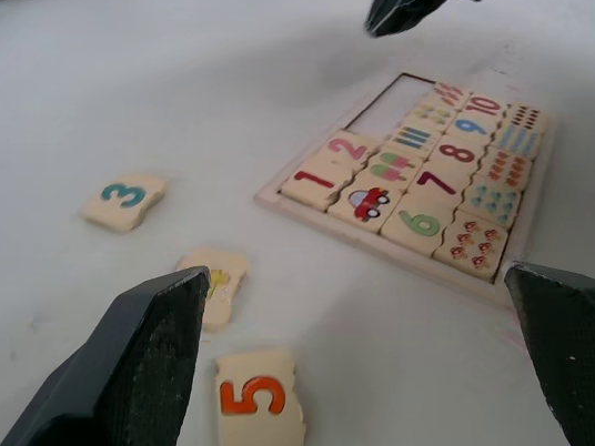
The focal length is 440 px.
> quick check: the spot at (498, 194) or the spot at (16, 324) closer to cam?
spot at (16, 324)
> Where along the depth axis is the spot at (294, 436), counting from the camera (centimeters)? Digits only.
13.6
> How far is the spot at (470, 232) away from the spot at (528, 57) (centimeters)? Digits only.
27.5
> Identify whichever of the spot at (528, 57) and the spot at (302, 176) lies farther from the camera.
spot at (528, 57)
> How far does the camera sit from the spot at (470, 232) (centimeters)? Digits only.
21.1
> From the camera, how far is the spot at (452, 414) (centimeters)? Digits only.
14.8
> Distance of the spot at (294, 436) relative to the spot at (16, 324) (centimeters)? Digits only.
11.3
